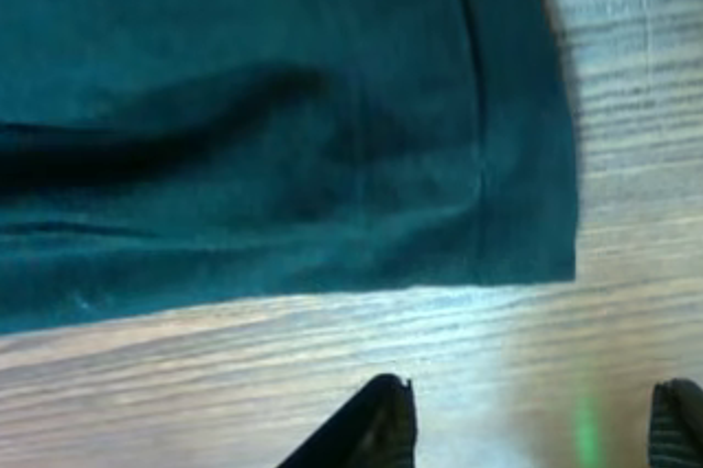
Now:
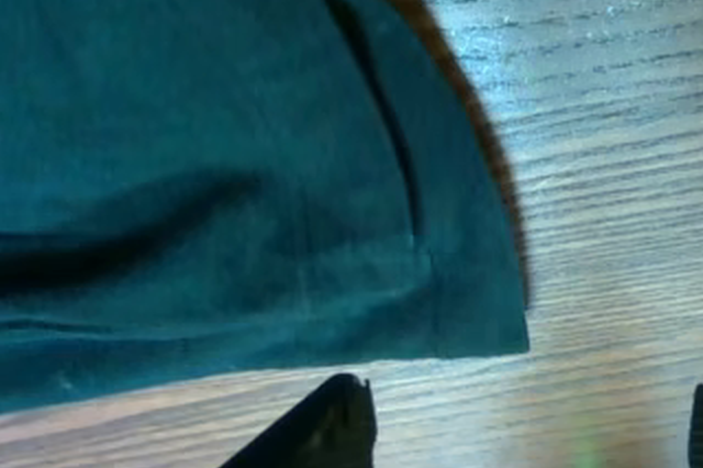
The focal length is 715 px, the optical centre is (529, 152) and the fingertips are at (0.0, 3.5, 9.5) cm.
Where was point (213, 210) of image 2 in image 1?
[270, 107]
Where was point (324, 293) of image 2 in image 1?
[380, 206]
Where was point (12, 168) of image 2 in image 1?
[54, 49]
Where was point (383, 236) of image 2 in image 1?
[447, 146]
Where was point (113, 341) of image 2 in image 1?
[151, 250]
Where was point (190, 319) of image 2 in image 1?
[240, 227]
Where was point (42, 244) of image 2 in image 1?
[80, 140]
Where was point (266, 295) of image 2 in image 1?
[322, 204]
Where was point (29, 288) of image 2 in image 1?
[67, 184]
